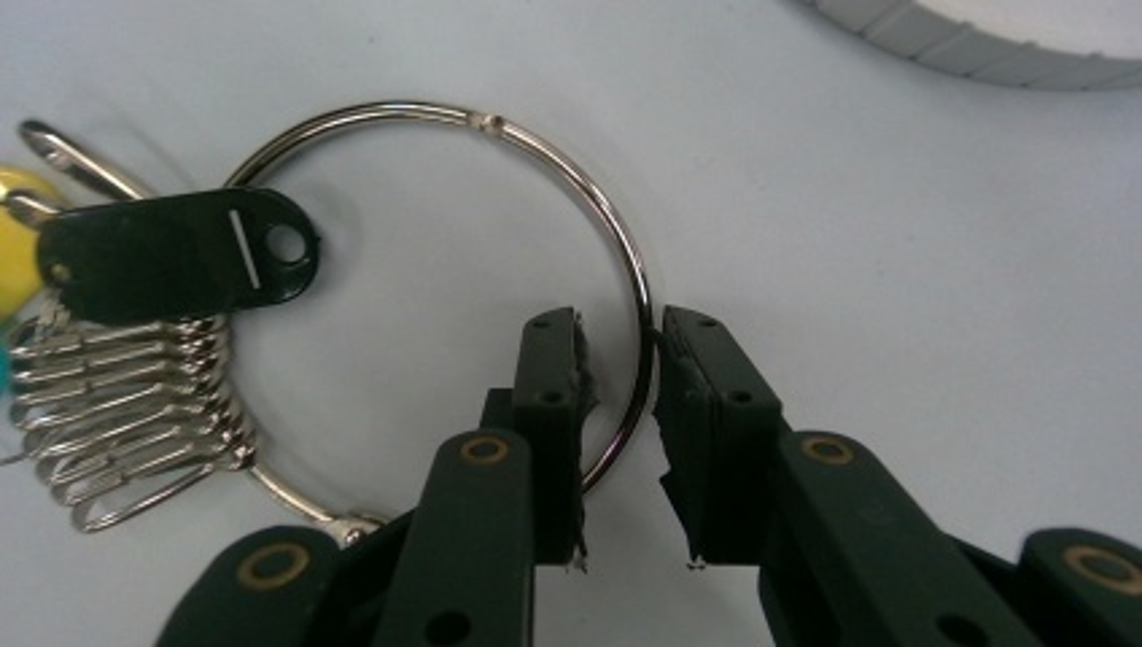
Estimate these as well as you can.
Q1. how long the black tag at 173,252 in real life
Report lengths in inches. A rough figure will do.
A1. 2

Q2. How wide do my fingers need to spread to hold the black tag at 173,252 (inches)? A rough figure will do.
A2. 1

